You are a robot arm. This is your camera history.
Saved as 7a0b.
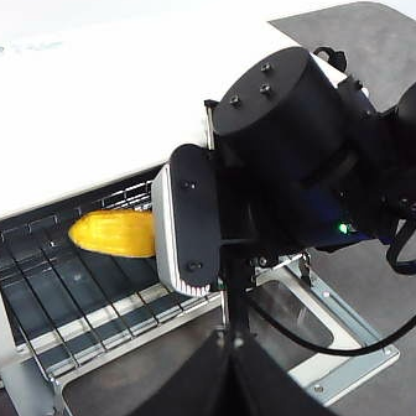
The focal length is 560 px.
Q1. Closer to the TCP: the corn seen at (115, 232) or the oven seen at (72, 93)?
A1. the corn

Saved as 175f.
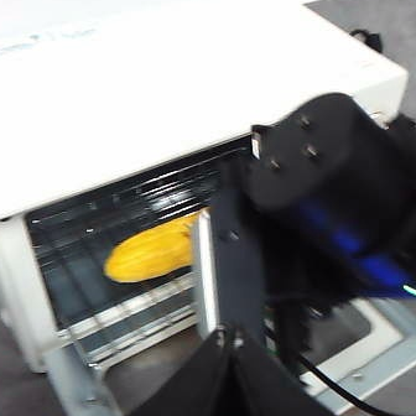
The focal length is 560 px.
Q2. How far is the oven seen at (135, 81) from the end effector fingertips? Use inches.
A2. 13.8 inches

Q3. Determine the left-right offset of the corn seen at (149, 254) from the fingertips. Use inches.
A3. left by 2.5 inches

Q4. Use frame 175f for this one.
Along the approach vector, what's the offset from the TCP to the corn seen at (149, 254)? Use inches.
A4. 11.7 inches

